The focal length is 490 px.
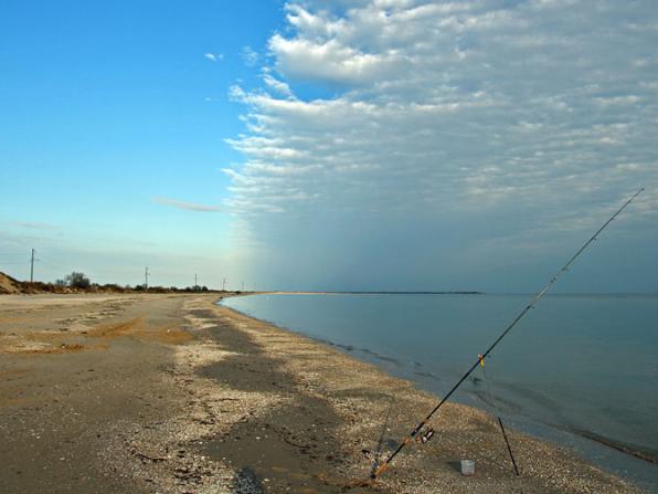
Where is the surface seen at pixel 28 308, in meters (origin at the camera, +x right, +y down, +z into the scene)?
(-20.20, 4.18, 33.57)

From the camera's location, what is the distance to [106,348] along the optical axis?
55.8 feet

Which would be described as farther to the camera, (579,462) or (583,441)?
(583,441)

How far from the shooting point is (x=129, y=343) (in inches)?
749

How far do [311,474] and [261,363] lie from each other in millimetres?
10527

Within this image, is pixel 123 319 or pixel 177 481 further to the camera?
pixel 123 319

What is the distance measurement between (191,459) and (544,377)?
15.4 m

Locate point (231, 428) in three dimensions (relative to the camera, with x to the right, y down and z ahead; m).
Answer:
(-1.69, 3.16, 8.57)

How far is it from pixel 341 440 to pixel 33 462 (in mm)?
4546

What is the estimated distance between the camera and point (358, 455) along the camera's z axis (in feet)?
25.2

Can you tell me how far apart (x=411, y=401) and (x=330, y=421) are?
10.9ft

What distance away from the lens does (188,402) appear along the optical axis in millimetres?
10230

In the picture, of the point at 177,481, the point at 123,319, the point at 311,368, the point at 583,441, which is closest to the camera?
the point at 177,481

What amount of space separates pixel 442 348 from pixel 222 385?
1770 centimetres

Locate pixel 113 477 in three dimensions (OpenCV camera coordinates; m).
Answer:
(-2.67, 2.87, 6.16)

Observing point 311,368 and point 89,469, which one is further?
point 311,368

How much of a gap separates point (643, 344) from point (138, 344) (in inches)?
1178

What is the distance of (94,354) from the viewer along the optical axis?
15.6 m

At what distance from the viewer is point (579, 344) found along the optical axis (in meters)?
30.3

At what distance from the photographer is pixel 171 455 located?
7.03 metres

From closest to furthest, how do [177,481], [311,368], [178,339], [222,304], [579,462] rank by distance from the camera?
[177,481] < [579,462] < [311,368] < [178,339] < [222,304]

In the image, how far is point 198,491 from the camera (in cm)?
591

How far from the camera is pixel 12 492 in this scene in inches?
220
